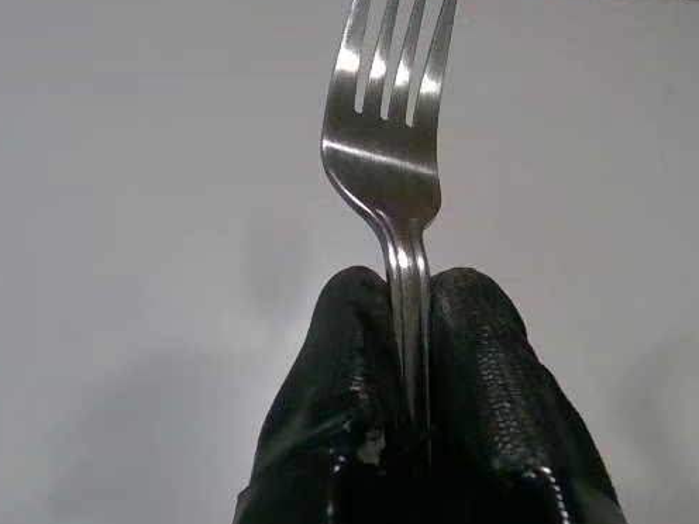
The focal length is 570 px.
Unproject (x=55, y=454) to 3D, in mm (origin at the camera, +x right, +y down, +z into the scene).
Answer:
(-90, 59, 178)

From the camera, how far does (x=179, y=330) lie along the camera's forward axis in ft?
0.714

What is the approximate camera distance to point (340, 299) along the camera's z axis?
8.2 cm

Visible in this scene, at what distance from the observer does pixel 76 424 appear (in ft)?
0.609

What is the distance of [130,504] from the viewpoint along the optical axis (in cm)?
16.6

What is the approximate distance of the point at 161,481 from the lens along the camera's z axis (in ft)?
0.562

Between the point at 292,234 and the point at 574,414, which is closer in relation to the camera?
the point at 574,414

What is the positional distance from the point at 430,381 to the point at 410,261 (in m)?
0.024

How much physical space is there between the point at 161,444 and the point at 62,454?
29 millimetres

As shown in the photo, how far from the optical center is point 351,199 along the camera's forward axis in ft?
0.354

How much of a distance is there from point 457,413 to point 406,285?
31 millimetres

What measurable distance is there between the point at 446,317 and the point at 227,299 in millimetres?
162

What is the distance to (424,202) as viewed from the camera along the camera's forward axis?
110 millimetres

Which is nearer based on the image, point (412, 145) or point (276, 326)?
point (412, 145)

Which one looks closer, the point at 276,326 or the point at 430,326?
the point at 430,326

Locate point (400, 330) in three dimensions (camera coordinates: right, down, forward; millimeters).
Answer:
(8, 11, 90)

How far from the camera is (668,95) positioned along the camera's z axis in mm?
394
